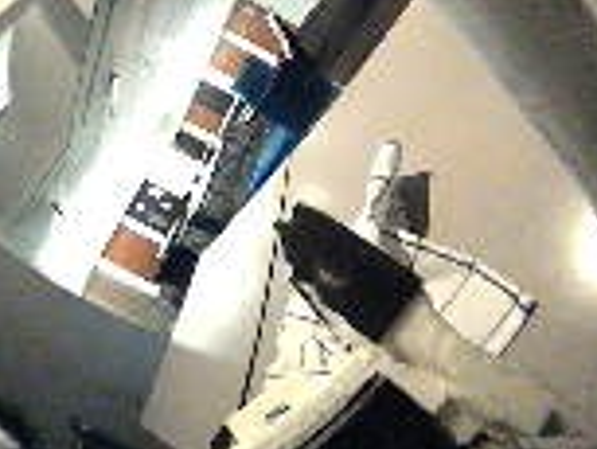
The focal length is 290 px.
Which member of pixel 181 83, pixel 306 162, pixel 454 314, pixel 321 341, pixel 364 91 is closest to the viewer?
pixel 454 314

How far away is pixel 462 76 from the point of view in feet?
1.185

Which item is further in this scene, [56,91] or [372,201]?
[56,91]

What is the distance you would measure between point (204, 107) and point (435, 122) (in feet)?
18.789

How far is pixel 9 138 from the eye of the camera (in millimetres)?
2934

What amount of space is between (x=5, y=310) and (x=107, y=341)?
2.604 feet

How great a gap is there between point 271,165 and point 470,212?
215.5 cm

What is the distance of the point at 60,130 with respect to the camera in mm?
3247

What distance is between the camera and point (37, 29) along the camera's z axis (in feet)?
7.277

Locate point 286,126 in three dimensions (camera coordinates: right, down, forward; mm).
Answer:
(-65, -646, 1916)

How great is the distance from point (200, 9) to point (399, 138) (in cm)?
596.5

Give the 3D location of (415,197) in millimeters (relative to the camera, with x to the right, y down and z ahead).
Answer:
(153, -30, 385)

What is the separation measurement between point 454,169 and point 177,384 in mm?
950

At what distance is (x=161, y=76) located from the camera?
4.873 metres

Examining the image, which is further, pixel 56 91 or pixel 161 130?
pixel 161 130

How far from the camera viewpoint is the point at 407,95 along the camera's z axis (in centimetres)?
48.0

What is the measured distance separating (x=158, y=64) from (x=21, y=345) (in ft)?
17.330

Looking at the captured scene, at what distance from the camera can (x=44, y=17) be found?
214.8 centimetres

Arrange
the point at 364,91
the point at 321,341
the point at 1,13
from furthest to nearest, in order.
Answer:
the point at 1,13, the point at 364,91, the point at 321,341

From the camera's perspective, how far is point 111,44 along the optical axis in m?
3.219

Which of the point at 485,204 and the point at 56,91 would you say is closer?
the point at 485,204

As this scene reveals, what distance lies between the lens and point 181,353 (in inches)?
39.39

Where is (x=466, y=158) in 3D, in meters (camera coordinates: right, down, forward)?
(0.198, -0.066, 0.325)
